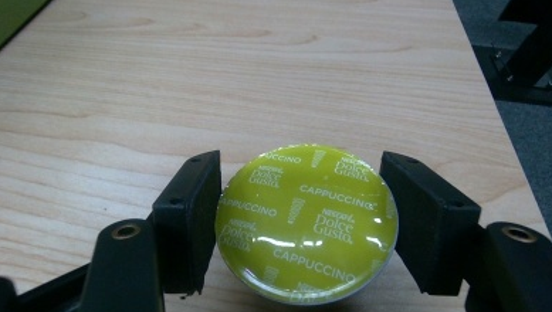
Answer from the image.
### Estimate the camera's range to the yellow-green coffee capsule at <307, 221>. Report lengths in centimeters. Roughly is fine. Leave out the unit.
7

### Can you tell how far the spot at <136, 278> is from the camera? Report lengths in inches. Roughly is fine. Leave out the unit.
2

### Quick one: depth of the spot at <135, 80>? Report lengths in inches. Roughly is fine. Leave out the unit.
7

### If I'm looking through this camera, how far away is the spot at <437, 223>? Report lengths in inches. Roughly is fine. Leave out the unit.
3

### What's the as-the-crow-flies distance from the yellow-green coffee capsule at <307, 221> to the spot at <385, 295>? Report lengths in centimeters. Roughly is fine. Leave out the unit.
6

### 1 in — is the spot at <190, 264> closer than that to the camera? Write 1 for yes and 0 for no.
0

